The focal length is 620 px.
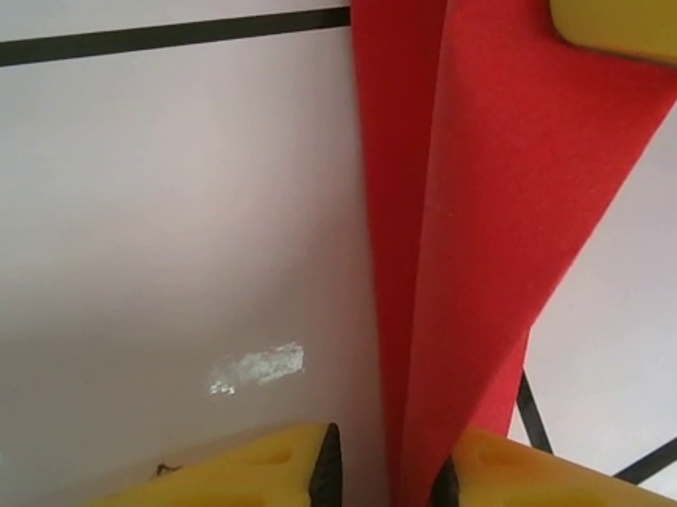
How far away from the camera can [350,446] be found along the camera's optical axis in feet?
0.327

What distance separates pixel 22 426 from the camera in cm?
8.6

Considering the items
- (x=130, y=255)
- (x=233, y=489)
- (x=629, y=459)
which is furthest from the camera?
(x=629, y=459)

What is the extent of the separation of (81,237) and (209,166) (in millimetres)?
22

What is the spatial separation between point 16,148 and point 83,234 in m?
0.016

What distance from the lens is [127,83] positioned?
9.9 centimetres

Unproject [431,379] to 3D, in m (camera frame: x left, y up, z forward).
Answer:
(-0.012, -0.016, 0.081)

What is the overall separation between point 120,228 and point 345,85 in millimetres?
47

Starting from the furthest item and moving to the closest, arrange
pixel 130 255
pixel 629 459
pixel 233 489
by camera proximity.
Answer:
pixel 629 459 → pixel 130 255 → pixel 233 489

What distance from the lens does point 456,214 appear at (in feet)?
0.253

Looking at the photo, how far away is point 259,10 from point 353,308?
2.17 inches

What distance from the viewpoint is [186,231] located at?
9.8 centimetres

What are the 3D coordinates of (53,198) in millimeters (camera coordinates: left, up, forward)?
(41, 8, 92)

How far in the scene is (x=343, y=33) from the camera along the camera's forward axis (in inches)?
4.49

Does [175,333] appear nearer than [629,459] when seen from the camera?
Yes

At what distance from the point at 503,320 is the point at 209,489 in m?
0.040

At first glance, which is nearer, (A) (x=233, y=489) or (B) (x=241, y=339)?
(A) (x=233, y=489)

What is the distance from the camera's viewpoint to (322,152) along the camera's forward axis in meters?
0.108

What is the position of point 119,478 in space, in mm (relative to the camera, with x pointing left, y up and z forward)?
(30, -31, 88)

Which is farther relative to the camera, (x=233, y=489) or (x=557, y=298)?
(x=557, y=298)

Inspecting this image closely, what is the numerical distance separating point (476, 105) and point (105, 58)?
60 millimetres

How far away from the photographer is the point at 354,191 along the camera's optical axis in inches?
4.27

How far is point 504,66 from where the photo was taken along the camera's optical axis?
0.075 m
